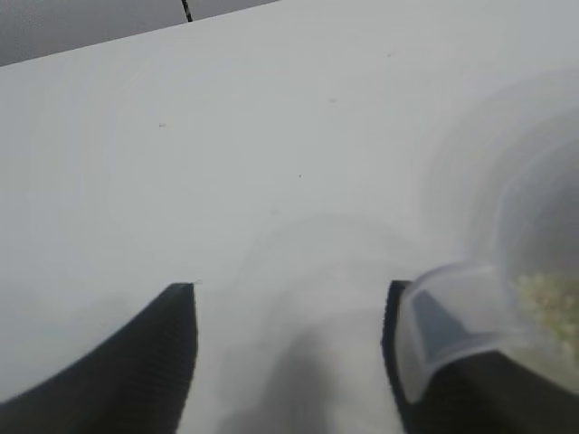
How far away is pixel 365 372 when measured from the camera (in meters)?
0.078

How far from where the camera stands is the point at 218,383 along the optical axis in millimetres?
75

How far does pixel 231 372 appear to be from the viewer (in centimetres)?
7.9
